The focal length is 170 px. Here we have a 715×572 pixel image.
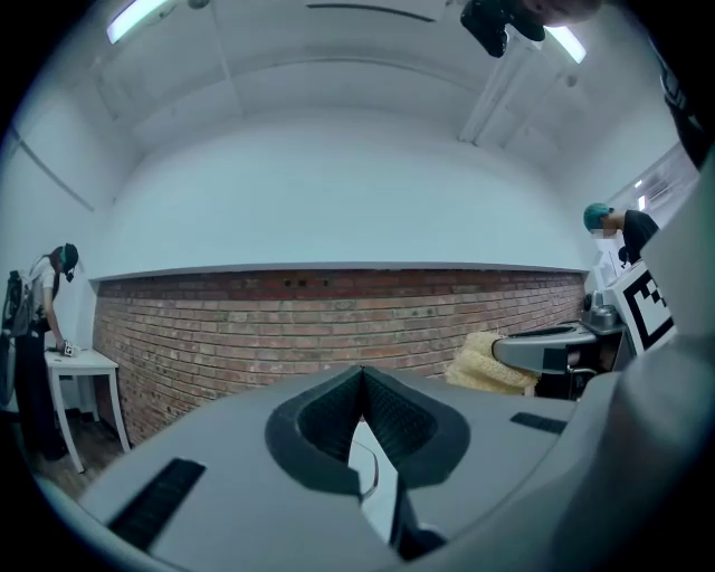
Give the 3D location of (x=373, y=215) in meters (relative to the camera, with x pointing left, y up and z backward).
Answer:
(-0.070, 0.347, -0.799)

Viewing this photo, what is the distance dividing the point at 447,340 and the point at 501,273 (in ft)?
2.178

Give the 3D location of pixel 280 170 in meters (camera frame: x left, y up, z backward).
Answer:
(0.464, 0.677, -0.832)

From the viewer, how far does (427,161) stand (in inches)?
39.03

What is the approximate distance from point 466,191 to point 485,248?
1.457ft

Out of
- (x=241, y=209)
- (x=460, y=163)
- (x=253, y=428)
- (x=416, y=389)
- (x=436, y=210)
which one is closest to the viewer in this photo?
(x=253, y=428)

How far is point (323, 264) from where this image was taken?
729mm

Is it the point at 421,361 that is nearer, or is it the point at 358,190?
the point at 421,361

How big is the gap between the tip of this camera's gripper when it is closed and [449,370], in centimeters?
13.1

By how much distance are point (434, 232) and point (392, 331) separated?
0.545 metres

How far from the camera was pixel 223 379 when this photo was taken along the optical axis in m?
0.632

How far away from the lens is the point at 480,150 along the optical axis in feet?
3.950

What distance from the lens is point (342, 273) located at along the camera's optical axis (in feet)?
2.782

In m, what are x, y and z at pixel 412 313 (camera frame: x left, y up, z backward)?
(-0.270, -0.145, -0.827)

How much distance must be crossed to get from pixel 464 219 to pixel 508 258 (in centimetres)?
38.7

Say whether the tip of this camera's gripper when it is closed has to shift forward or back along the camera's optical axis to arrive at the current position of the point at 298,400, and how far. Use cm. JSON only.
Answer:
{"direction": "back", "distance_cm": 4.9}

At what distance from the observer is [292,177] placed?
0.822m

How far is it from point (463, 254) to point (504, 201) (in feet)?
2.641

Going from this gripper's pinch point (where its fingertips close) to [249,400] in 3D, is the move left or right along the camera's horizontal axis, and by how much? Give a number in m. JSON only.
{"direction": "left", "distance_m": 0.054}

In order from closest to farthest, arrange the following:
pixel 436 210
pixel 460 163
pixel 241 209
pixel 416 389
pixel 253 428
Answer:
pixel 253 428, pixel 416 389, pixel 241 209, pixel 436 210, pixel 460 163

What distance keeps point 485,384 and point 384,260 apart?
634 mm

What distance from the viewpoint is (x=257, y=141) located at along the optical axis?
2.966 feet

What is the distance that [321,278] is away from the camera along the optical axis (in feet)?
2.717

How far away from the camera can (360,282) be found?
2.771 ft

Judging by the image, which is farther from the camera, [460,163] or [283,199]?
[460,163]

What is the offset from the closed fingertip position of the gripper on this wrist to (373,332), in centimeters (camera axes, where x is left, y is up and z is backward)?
(-5.9, -17.3, -67.3)

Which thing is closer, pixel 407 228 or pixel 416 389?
pixel 416 389
